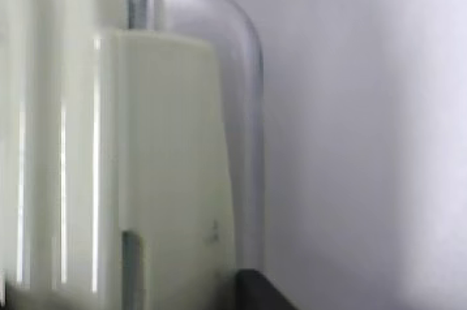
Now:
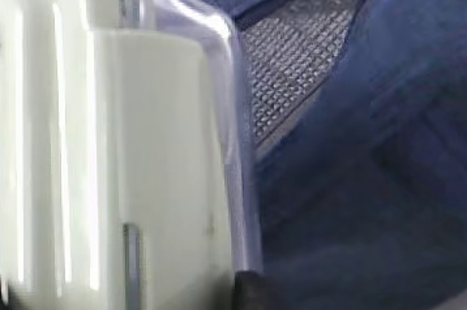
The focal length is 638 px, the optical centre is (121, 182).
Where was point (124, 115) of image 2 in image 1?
moved
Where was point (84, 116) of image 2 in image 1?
moved
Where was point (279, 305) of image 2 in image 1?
on the gripper
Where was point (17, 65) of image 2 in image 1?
moved
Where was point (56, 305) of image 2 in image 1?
moved
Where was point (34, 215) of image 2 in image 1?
moved
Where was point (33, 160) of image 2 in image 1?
moved
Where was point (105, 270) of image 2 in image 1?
moved
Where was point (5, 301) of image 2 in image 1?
on the gripper
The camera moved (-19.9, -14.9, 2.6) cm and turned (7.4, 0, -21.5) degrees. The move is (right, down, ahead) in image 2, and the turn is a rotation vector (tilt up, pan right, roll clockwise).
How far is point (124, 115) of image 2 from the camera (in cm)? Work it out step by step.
Match in image 1: it moved, so can't triangulate
Depth by eye ≈ 9.3 cm
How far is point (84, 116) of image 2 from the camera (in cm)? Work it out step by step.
Match in image 1: it moved, so can't triangulate
Depth by eye ≈ 9.4 cm
